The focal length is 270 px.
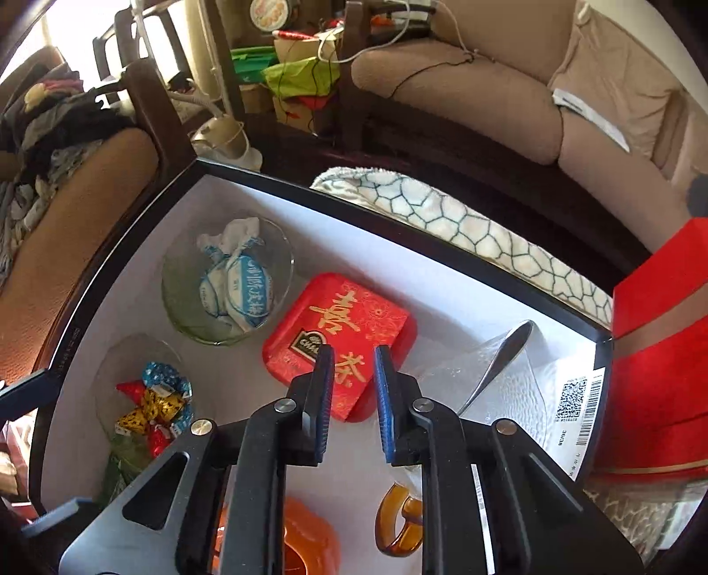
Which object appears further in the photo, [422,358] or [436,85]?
[436,85]

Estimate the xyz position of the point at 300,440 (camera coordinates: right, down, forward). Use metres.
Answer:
(-0.015, 0.044, 0.067)

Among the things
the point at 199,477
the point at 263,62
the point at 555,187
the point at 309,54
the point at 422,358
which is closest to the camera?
the point at 199,477

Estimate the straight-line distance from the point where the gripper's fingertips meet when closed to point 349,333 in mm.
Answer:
24

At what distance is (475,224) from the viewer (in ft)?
0.853

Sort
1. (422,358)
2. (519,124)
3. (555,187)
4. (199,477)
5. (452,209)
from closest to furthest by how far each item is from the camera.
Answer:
(199,477) < (422,358) < (452,209) < (519,124) < (555,187)

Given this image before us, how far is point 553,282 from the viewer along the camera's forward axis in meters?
0.236

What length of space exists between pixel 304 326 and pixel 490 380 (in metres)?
0.113

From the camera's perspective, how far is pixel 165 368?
0.142m

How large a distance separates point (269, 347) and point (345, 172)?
0.692ft

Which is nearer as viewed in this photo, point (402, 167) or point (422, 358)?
point (422, 358)

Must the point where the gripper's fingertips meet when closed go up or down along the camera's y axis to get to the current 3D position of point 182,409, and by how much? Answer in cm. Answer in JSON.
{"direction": "down", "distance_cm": 4.1}

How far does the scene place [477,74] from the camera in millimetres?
507

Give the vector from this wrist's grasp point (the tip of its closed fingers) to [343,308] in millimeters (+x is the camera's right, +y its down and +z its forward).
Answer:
(-7, -23, 29)

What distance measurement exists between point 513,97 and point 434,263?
0.689 metres

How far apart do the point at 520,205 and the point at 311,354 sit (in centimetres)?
82.1

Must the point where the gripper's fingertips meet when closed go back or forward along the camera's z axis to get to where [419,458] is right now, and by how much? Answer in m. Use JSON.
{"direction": "back", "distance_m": 0.065}

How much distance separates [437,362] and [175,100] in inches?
38.67

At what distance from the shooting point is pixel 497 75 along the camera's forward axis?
0.525 meters

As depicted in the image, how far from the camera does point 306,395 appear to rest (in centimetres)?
8.4

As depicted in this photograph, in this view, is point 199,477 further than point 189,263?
No

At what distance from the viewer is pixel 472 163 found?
0.689 m

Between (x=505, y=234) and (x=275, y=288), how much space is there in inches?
9.39

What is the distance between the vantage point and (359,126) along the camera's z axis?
2.693ft

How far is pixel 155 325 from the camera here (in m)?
0.158

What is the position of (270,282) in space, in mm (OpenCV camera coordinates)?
(-53, -2, 171)

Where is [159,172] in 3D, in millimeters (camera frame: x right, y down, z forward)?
(-448, -263, 481)
